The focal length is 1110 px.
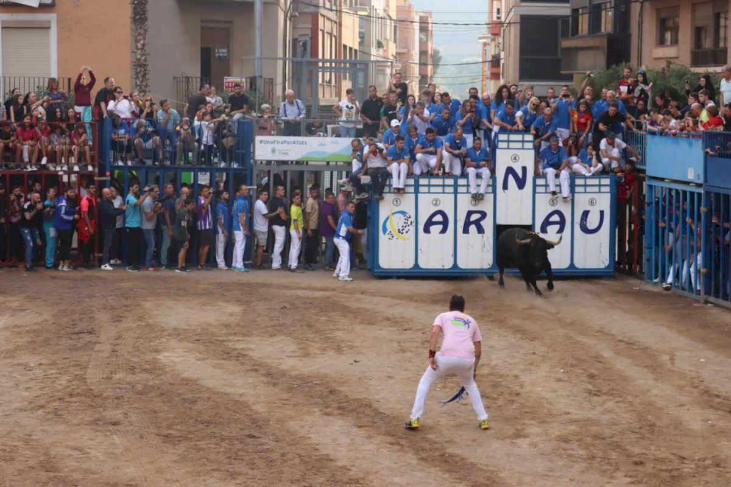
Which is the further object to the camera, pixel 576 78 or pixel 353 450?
pixel 576 78

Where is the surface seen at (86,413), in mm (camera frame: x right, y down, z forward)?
(-3419, 2084, 13539)

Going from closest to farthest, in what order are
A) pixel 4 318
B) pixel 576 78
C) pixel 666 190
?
pixel 4 318
pixel 666 190
pixel 576 78

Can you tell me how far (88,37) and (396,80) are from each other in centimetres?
1601

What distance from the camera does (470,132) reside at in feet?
82.9

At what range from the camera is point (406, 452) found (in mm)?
12055

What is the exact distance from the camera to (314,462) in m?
11.7

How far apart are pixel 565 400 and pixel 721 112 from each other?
999 cm

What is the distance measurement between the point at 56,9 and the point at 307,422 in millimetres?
29213

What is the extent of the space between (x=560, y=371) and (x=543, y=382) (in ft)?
2.52

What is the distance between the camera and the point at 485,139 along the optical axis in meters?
25.7

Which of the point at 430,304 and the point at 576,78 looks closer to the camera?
the point at 430,304

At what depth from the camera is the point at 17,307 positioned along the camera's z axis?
20.9 m

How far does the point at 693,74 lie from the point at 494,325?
743 inches

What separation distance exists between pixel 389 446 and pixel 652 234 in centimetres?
1375

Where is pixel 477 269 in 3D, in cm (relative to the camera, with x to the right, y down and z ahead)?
(257, 61, 2544)

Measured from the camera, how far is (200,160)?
2656 cm

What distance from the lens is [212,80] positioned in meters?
40.6

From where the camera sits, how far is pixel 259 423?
13.1 meters

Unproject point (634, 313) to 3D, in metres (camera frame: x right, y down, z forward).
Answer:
(5.11, 1.34, 21.02)

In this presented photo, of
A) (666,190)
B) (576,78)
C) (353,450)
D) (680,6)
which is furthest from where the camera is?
(576,78)

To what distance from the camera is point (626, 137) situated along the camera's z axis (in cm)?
2597

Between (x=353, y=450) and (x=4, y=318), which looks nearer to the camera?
(x=353, y=450)
